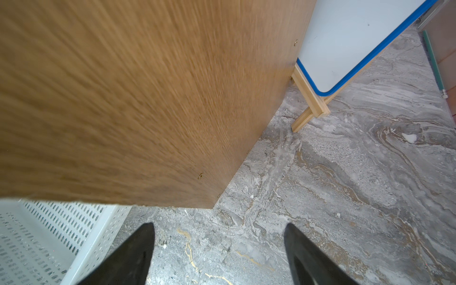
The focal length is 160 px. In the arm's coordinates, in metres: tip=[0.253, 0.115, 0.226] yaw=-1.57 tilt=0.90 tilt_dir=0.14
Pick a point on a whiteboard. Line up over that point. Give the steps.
Whiteboard: pixel (352, 28)
Going straight down, the gripper lands at: (242, 223)
Offset right in the image ≈ 0.163 m
Offset up in the image ≈ 0.217 m
Image right, in the arm's axes = (cos(yaw), sin(yaw)) = (cos(-1.57), sin(-1.57)) = (0.001, -1.000)
Image up, in the arm's axes = (-sin(yaw), cos(yaw)) = (1.000, 0.001)
Move = offset right * image right + offset up * image up = 0.163 * (0.001, -1.000) + 0.217 * (1.000, 0.001) = (0.217, -0.163) m
Target = tip + move = (0.253, 0.115) + (0.217, -0.163) = (0.470, -0.048) m
Length of the move = sqrt(0.217^2 + (-0.163)^2) = 0.271 m
Lined up before the move (within 0.02 m)? 0.271 >= 0.02, so no
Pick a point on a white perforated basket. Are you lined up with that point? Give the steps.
White perforated basket: pixel (57, 238)
Going straight down, the gripper lands at: (242, 223)
Offset right in the image ≈ -0.393 m
Offset up in the image ≈ -0.031 m
Image right, in the arm's axes = (cos(yaw), sin(yaw)) = (cos(-1.57), sin(-1.57)) = (0.001, -1.000)
Image up, in the arm's axes = (-sin(yaw), cos(yaw)) = (1.000, 0.001)
Move = offset right * image right + offset up * image up = -0.393 * (0.001, -1.000) + (-0.031) * (1.000, 0.001) = (-0.031, 0.393) m
Target = tip + move = (0.253, 0.115) + (-0.031, 0.393) = (0.222, 0.508) m
Length of the move = sqrt((-0.031)^2 + 0.393^2) = 0.394 m
Lined up (within 0.02 m)? 0.394 >= 0.02, so no
